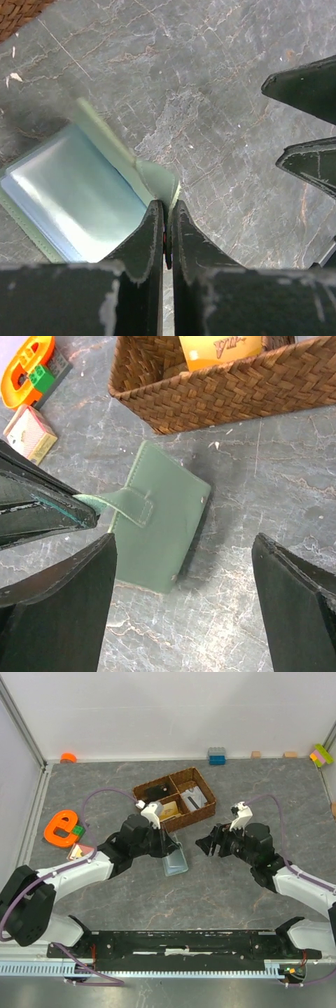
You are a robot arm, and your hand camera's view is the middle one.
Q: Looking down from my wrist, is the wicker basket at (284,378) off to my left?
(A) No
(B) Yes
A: (A)
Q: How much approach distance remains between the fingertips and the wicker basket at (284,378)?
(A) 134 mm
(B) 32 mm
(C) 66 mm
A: (A)
